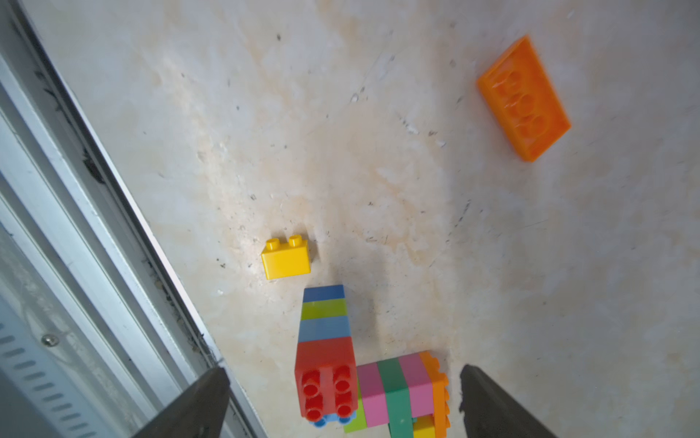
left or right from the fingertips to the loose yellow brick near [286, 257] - Left
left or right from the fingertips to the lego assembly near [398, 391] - Right
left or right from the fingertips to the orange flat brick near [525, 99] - Right
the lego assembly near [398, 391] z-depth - 19.3 cm
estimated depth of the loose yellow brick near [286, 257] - 16.9 cm
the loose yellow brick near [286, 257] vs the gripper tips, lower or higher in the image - Higher
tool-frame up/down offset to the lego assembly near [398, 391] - Down by 10.2 cm
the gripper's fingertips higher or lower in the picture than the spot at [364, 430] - Higher
